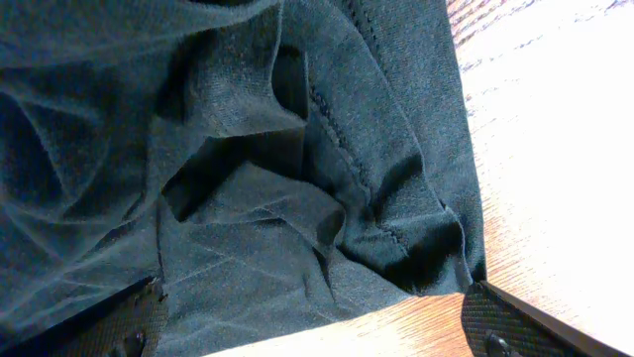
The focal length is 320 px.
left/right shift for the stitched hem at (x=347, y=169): 1.1 cm to the right
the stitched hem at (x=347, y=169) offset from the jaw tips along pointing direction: 3.0 cm
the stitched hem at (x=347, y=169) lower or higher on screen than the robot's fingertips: higher
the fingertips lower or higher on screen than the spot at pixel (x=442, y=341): higher
